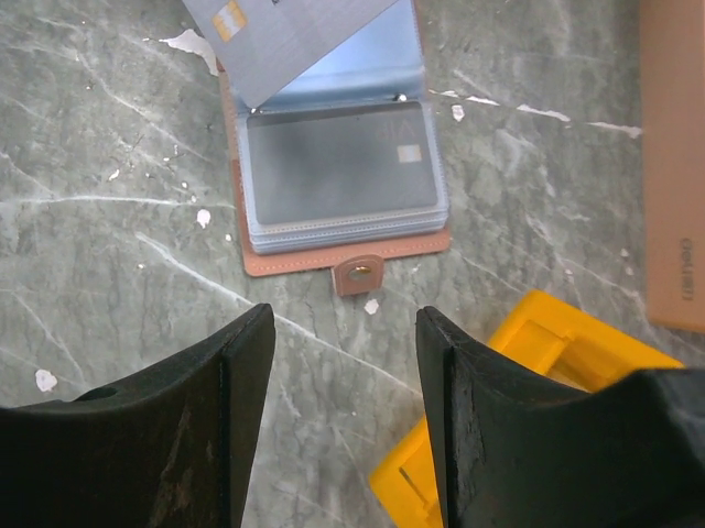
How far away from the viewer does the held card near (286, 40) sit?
Estimated at 0.135 m.
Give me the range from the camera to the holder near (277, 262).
Its depth is about 0.212 m.
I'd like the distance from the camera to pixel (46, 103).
Its depth is about 0.204 m.
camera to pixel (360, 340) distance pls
Depth: 0.221 m.
